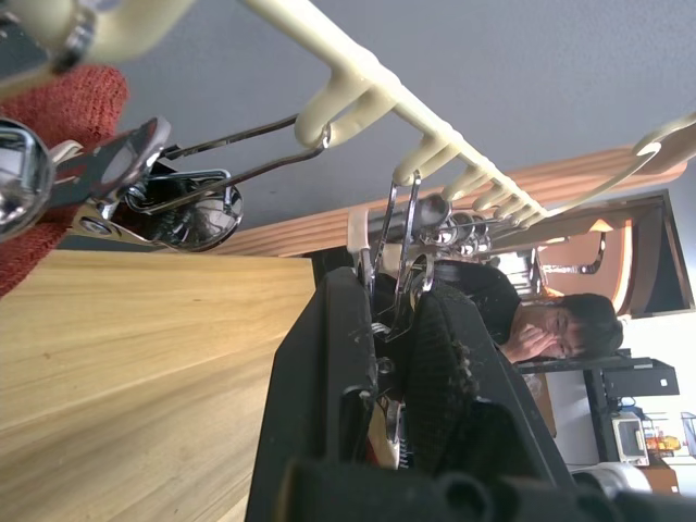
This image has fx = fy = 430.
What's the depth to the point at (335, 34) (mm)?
76
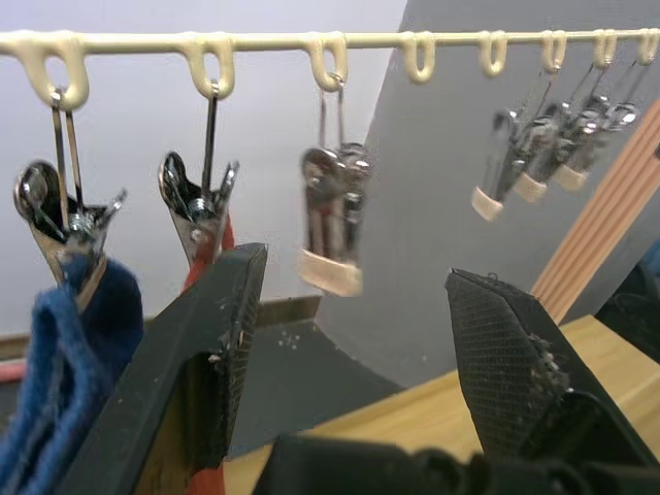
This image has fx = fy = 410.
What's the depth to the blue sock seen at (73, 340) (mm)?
102
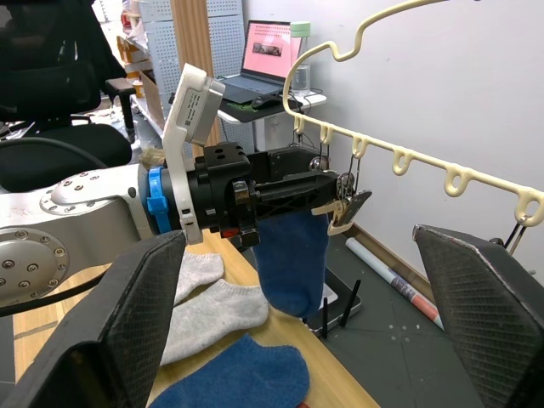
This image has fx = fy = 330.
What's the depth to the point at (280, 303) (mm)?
381
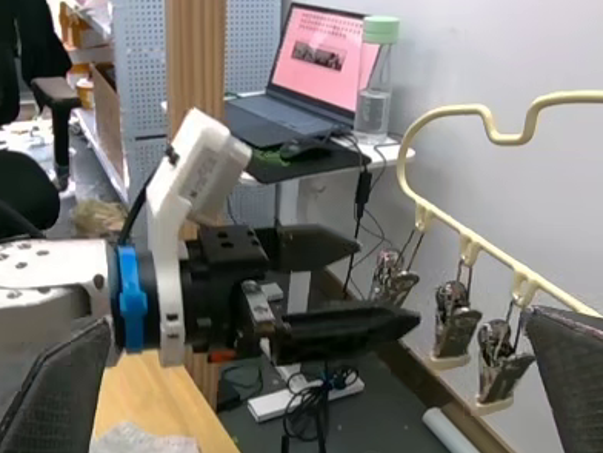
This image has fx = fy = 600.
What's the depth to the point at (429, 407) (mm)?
1471
